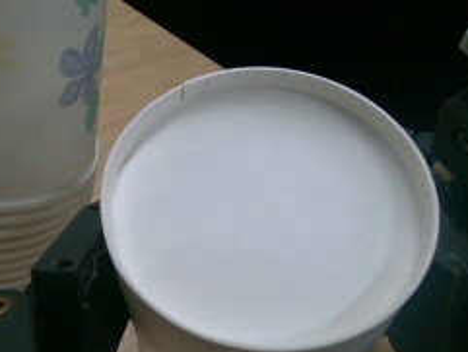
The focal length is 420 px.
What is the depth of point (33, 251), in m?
0.141
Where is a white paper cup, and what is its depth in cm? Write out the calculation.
Pixel: (272, 209)
Edges: (109, 155), (379, 335)
Size in the image = √((379 - 109)² + (335 - 155)²) = 324 px
Real size ≈ 5.7 cm
Depth = focal length × real size / size in the image = 420 × 5.7 / 324 = 7.4 cm
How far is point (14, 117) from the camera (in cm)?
10.9
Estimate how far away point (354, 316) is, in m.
0.067
